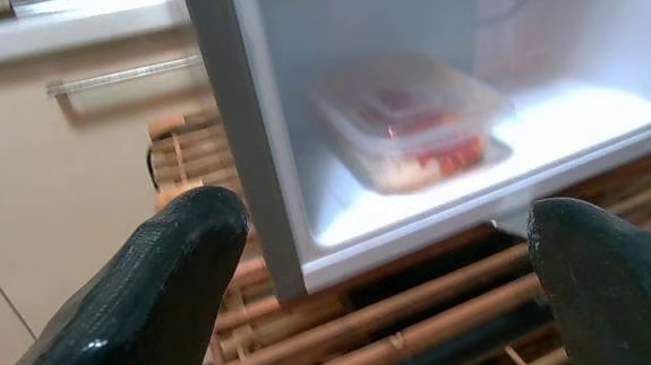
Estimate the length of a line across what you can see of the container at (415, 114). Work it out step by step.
True size ≈ 14.7 cm
Edge pixels: (336, 145), (490, 87)
Apparent size = √((490 - 336)² + (145 - 87)²) = 165 px
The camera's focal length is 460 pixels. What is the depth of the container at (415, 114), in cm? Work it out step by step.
Depth = focal length · true size / apparent size = 460 · 14.7 / 165 = 41.0 cm
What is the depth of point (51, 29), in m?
0.563
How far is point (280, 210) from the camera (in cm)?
28.8
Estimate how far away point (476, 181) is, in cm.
36.2
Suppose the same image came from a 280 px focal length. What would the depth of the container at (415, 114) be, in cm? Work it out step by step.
Depth = focal length · true size / apparent size = 280 · 14.7 / 165 = 24.9 cm
